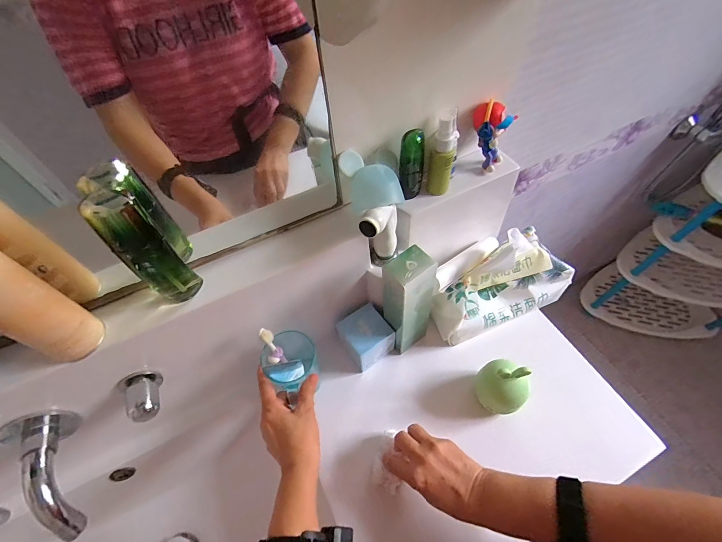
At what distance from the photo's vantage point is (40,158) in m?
1.584

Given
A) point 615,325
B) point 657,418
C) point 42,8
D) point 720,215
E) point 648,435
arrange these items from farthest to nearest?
point 615,325, point 657,418, point 720,215, point 42,8, point 648,435

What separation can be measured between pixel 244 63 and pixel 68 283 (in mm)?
540

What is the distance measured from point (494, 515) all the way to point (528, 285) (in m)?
0.308

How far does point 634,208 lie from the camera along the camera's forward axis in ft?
3.645

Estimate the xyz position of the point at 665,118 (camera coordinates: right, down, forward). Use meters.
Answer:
(0.703, -0.353, 0.800)

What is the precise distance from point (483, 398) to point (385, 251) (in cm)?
24.0

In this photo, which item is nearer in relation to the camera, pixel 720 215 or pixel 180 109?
pixel 180 109

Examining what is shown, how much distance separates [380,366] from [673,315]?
1538 millimetres

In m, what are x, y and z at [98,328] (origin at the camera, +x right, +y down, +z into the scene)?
(-0.274, 0.060, 0.362)

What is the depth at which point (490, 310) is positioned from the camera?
52.4cm

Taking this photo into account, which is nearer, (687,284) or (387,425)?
(387,425)

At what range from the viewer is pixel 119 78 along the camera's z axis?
0.607 metres

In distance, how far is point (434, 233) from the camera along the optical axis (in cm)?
57.8

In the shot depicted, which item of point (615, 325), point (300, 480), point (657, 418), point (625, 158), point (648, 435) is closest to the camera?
point (300, 480)

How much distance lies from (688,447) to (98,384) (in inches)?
66.17

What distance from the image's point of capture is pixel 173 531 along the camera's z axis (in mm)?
537

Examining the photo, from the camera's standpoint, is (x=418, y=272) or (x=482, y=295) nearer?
(x=418, y=272)

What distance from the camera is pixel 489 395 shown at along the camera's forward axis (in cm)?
46.1

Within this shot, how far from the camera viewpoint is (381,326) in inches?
19.89

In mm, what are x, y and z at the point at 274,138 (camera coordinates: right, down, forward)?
(-181, -277, 724)

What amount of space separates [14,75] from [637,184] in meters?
2.418

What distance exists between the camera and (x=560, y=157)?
677 millimetres
